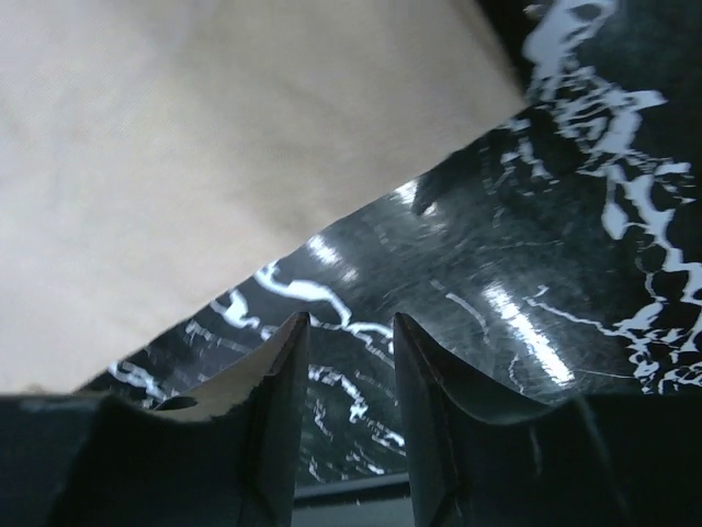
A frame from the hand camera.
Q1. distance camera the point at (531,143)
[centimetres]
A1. Its depth is about 14 centimetres.

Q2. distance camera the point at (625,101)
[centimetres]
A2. Its depth is about 12 centimetres.

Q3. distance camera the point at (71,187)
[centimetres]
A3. Its depth is about 18 centimetres.

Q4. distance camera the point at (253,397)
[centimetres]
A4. Its depth is about 8 centimetres.

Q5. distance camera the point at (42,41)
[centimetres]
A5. Its depth is about 14 centimetres.

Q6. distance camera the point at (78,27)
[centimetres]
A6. Its depth is about 14 centimetres.

